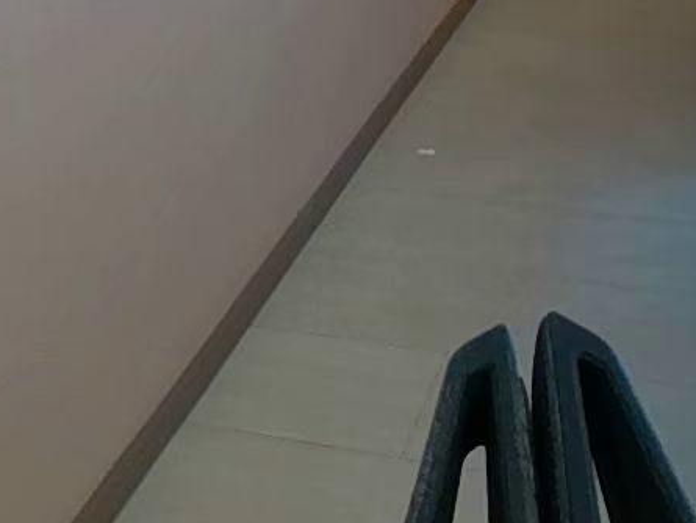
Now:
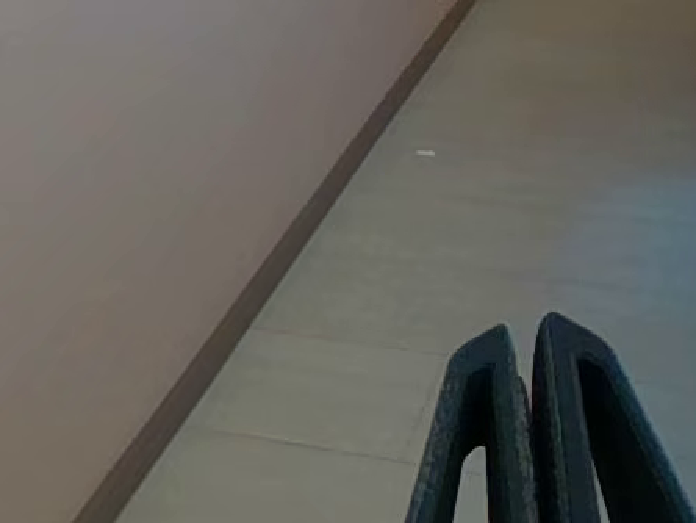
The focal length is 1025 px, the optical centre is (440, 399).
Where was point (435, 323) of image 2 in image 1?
[435, 322]
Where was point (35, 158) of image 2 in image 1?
[38, 155]
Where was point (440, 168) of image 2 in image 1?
[440, 166]
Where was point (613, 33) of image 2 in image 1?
[613, 33]
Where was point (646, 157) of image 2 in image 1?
[646, 156]
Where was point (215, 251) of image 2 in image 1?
[216, 248]
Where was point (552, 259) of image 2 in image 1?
[552, 257]
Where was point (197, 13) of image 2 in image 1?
[199, 11]
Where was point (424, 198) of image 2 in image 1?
[425, 196]
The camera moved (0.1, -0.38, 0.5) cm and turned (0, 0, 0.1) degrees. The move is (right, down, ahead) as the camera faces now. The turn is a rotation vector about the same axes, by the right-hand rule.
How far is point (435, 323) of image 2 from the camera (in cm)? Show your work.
Same point in image 1: (435, 322)
Lens distortion: small
Corrected for the turn = (435, 322) rotated by (0, 0, -0.1) degrees = (435, 322)
Shift in y = 322 - 323 = -1 px, too small to triangulate
Depth ≈ 133.1 cm
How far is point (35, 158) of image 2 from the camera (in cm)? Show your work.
Same point in image 1: (38, 155)
Lens distortion: small
Corrected for the turn = (38, 155) rotated by (0, 0, -0.1) degrees = (38, 156)
Shift in x = 38 - 35 = 3 px, too small to triangulate
Depth ≈ 87.3 cm
